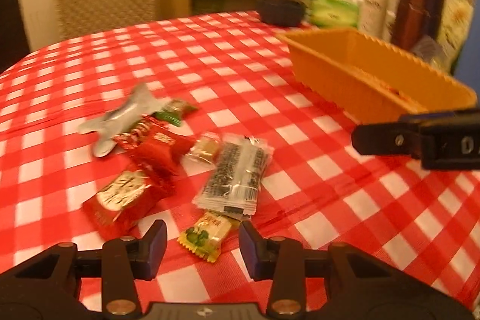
What gripper opening do I need for the red wrapper near (115, 209)?
[A] 106 mm
[B] 61 mm
[C] 35 mm
Answer: C
Depth reading at the red wrapper near (115, 209)?
[A] 851 mm
[B] 190 mm
[C] 403 mm
Answer: B
Could you tell me how far apart the yellow plastic tray near (399, 83) and the red wrapper near (115, 209) really are?
[A] 780 mm
[B] 1330 mm
[C] 457 mm
Answer: C
